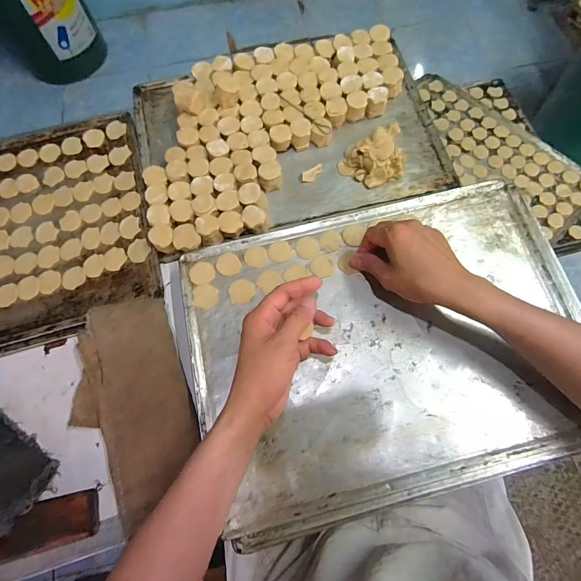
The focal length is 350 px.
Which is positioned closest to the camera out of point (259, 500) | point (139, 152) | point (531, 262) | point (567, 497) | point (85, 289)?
point (259, 500)

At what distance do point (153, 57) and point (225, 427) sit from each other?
212.4cm

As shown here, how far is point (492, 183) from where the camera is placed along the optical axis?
46.2 cm

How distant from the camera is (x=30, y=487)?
0.397 metres

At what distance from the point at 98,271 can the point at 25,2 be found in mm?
1623

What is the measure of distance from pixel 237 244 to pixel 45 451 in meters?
0.335

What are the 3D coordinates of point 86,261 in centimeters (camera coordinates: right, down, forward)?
(-28.2, -4.0, 49.8)

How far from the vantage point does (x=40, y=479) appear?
15.86 inches

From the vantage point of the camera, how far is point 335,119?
1.754 ft

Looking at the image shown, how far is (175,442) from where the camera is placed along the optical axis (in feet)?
1.313

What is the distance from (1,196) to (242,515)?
1.857 ft

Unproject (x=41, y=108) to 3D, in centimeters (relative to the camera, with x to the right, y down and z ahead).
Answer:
(-119.7, -88.2, 175.9)

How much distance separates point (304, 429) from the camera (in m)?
0.386

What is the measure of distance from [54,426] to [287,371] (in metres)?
0.321

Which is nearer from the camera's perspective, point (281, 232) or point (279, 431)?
point (279, 431)

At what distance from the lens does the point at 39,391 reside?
45.3cm

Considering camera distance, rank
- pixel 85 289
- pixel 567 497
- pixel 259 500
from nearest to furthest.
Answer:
pixel 259 500, pixel 85 289, pixel 567 497

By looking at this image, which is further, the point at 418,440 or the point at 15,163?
the point at 15,163

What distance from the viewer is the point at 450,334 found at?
40.8 centimetres

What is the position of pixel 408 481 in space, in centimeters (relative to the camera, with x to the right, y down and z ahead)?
(12.6, 20.3, 35.6)

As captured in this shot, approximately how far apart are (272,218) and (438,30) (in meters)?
2.023

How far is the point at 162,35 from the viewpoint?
1.839 meters

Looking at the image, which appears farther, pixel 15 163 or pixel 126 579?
pixel 15 163
